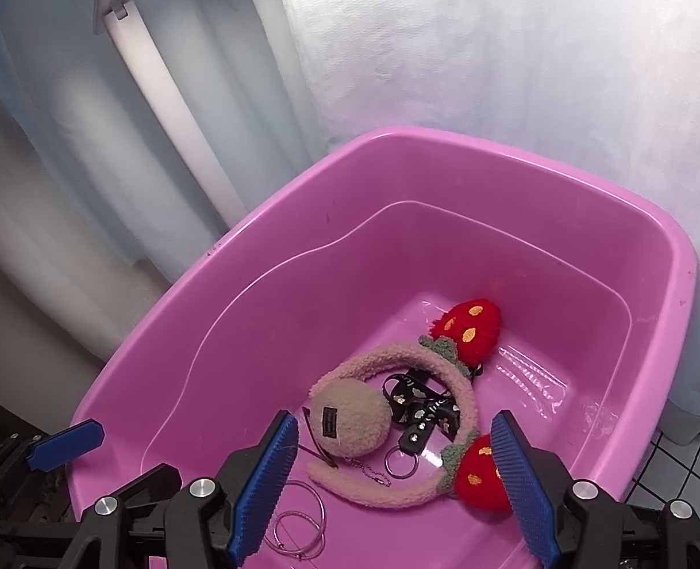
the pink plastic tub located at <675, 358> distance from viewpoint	89 millimetres
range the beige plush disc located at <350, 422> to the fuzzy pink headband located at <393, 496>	68 millimetres
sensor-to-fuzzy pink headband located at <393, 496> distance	232 millimetres
